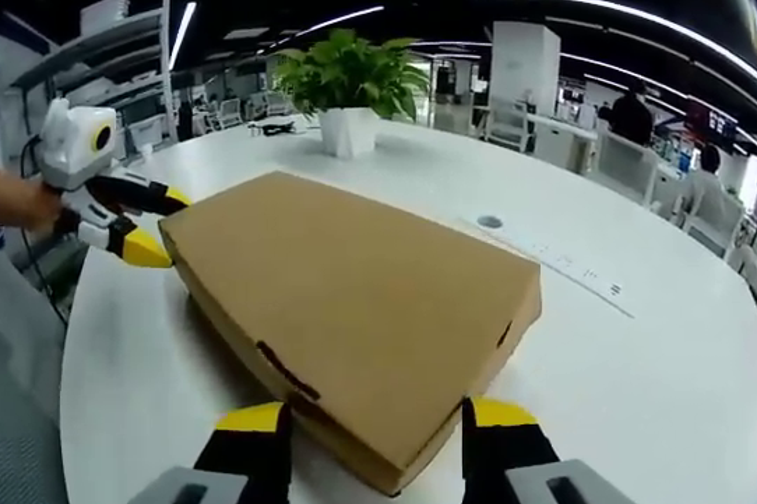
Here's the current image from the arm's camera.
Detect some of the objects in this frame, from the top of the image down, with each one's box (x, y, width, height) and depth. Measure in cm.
1. green potted plant: [275, 29, 154, 129], 56.2 cm
2. white office chair: [265, 92, 26, 24], 497.2 cm
3. white office chair: [246, 92, 21, 29], 515.1 cm
4. white office chair: [219, 99, 25, 29], 447.7 cm
5. white office chair: [485, 101, 43, 51], 271.6 cm
6. white office chair: [201, 110, 22, 23], 454.8 cm

